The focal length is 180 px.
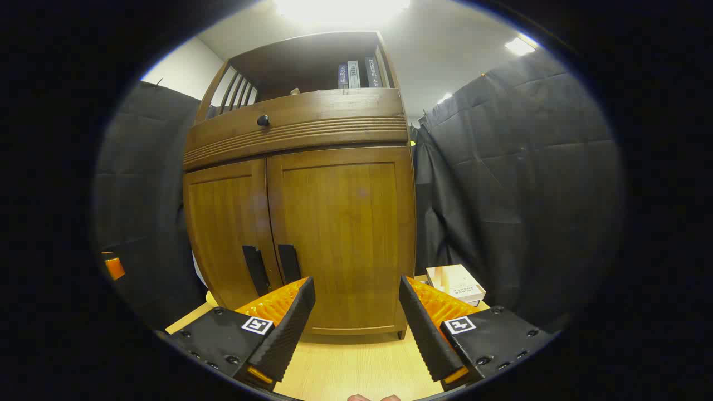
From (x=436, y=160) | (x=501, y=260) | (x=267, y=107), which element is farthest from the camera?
(x=436, y=160)

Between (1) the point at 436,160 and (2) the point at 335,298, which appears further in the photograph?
(1) the point at 436,160

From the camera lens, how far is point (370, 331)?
36.1cm

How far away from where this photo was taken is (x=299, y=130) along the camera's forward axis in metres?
0.307

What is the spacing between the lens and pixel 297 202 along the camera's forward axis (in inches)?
12.57

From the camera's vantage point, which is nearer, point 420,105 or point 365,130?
point 365,130

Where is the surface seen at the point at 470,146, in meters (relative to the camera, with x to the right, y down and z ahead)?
(0.667, -0.388, 0.848)

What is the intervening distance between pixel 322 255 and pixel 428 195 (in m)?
1.111

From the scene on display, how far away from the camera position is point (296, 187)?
31.7 cm

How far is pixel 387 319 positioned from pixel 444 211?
0.969 m

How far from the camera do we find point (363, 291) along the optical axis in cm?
34.1

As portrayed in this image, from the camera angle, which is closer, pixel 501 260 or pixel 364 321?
pixel 364 321

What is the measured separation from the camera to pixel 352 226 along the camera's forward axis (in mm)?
325

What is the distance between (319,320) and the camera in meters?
0.352

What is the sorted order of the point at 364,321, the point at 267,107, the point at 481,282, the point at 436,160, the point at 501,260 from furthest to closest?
the point at 436,160, the point at 481,282, the point at 501,260, the point at 364,321, the point at 267,107

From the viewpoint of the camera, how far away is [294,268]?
0.315 meters

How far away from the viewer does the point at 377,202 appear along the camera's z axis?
1.053ft

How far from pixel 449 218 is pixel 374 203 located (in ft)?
3.212

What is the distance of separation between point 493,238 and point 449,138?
792mm

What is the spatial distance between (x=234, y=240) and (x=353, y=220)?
0.276m

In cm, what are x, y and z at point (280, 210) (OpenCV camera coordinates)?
(-14.9, 1.2, 32.0)

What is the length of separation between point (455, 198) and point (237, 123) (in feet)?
4.039

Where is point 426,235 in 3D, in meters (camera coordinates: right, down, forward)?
(0.485, 0.244, 1.170)
